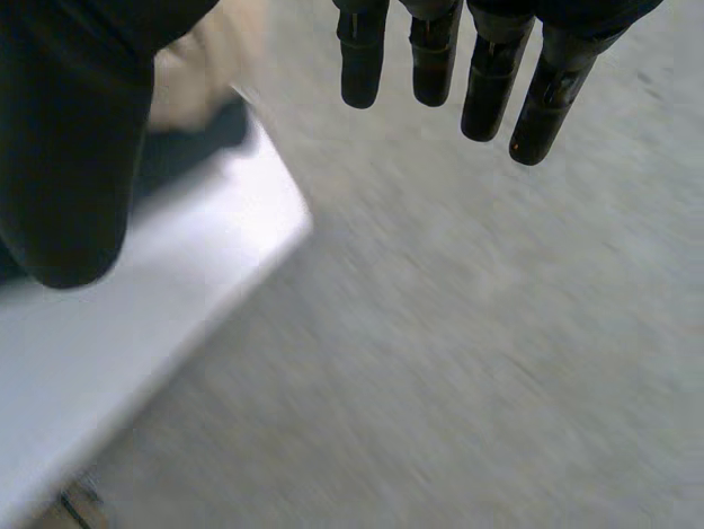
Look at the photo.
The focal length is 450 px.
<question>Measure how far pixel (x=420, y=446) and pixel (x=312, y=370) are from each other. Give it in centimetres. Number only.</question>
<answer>19.2</answer>
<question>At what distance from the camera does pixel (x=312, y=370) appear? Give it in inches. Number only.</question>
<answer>24.7</answer>
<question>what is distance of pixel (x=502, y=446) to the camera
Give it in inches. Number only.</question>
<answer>24.4</answer>
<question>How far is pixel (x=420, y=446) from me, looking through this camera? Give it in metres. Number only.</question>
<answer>0.641</answer>
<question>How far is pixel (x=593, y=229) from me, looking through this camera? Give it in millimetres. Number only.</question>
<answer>511</answer>
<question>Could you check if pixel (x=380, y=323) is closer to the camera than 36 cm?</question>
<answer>no</answer>
